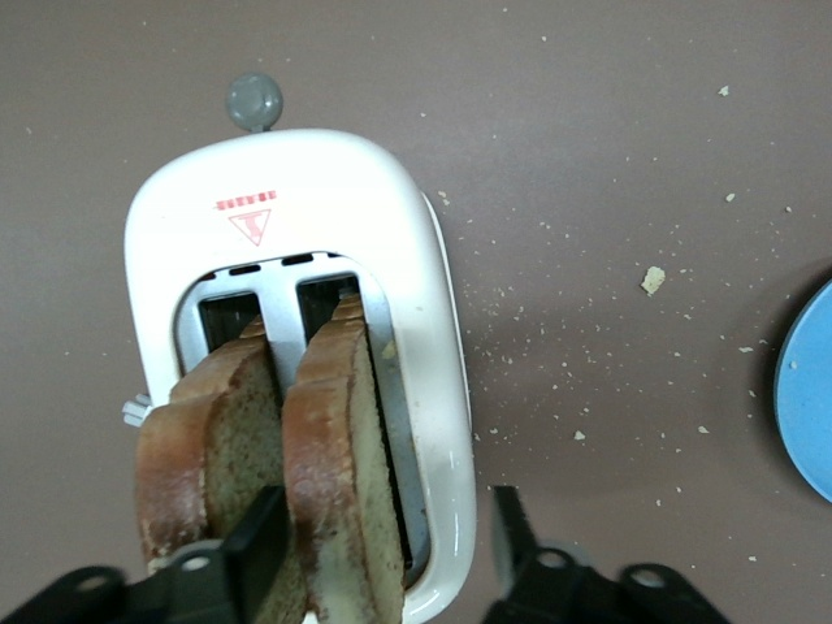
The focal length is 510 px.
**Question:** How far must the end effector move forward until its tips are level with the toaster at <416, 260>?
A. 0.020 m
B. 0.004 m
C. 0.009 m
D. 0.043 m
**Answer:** D. 0.043 m

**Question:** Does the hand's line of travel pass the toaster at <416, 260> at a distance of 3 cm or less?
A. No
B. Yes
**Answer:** A. No

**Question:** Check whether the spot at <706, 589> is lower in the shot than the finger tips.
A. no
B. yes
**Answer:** B. yes

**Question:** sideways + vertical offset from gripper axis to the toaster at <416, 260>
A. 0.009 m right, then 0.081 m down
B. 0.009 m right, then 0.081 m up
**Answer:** B. 0.009 m right, then 0.081 m up

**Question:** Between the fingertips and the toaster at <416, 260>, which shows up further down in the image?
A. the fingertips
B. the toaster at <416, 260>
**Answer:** A. the fingertips

